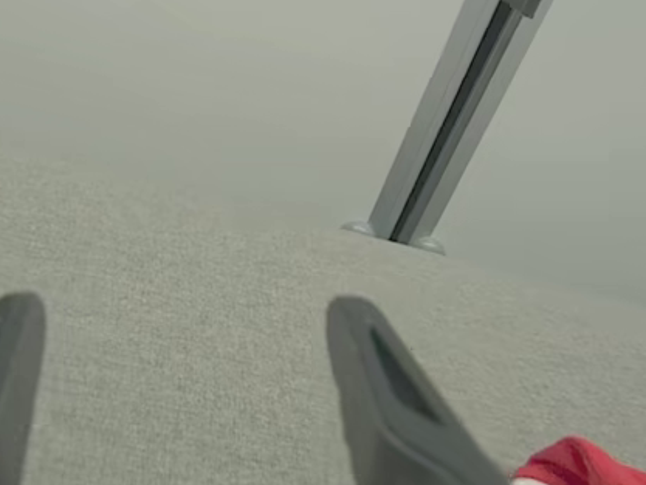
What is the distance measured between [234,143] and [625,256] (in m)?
0.43

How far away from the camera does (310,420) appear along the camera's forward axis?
27.7 centimetres

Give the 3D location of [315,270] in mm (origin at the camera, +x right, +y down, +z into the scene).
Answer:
(-4, 14, 388)

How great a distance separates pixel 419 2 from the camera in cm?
68.2

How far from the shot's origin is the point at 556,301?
45.1cm

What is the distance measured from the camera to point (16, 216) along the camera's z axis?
0.34 m

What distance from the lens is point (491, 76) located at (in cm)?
73.7

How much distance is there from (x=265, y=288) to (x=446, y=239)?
48.6cm

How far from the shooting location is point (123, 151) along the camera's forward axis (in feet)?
2.33

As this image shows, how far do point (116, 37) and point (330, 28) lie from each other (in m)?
0.19

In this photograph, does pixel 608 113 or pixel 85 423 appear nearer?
pixel 85 423

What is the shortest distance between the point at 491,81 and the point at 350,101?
13.3 centimetres

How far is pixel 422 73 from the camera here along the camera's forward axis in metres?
0.71

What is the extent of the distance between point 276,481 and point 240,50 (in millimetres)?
507

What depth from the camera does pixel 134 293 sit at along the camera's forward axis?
0.31 metres

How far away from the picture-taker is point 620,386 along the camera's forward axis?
1.243 feet

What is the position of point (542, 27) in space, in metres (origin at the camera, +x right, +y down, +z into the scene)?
(0.195, -0.194, 0.715)

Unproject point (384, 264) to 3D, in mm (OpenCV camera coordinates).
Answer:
(33, 11, 421)

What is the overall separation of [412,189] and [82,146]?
0.33 meters

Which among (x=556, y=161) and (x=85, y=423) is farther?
(x=556, y=161)
